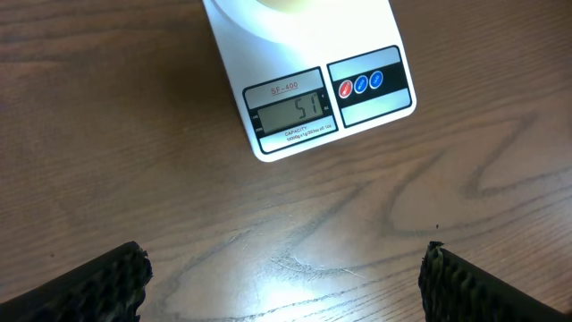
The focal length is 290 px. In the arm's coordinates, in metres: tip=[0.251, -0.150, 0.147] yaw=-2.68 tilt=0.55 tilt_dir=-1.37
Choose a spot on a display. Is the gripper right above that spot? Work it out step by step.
Display: pixel (298, 110)
Going straight down, the gripper lands at: (258, 213)
Error right in the image ~ 0.031 m
Error up in the image ~ 0.086 m
Image right, in the arm's axes = (cos(yaw), sin(yaw)) = (cos(-2.68), sin(-2.68)) = (-0.895, -0.445)
Image up, in the arm's axes = (-sin(yaw), cos(yaw)) = (0.445, -0.895)
Move = error right * image right + error up * image up = 0.031 * (-0.895, -0.445) + 0.086 * (0.445, -0.895) = (0.011, -0.091) m
Goal = tip + move = (0.251, -0.150) + (0.011, -0.091) = (0.262, -0.241) m
Length of the move = sqrt(0.011**2 + (-0.091)**2) = 0.092 m
Lined up (within 0.02 m)? 0.092 >= 0.02, so no
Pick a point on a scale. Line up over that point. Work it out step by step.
Scale: pixel (313, 53)
Going straight down, the gripper lands at: (258, 213)
Error right in the image ~ 0.041 m
Error up in the image ~ 0.132 m
Image right, in the arm's axes = (cos(yaw), sin(yaw)) = (cos(-2.68), sin(-2.68)) = (-0.895, -0.445)
Image up, in the arm's axes = (-sin(yaw), cos(yaw)) = (0.445, -0.895)
Move = error right * image right + error up * image up = 0.041 * (-0.895, -0.445) + 0.132 * (0.445, -0.895) = (0.022, -0.136) m
Goal = tip + move = (0.251, -0.150) + (0.022, -0.136) = (0.273, -0.286) m
Length of the move = sqrt(0.022**2 + (-0.136)**2) = 0.138 m
Lined up to begin with (within 0.02 m)? 0.138 >= 0.02, so no
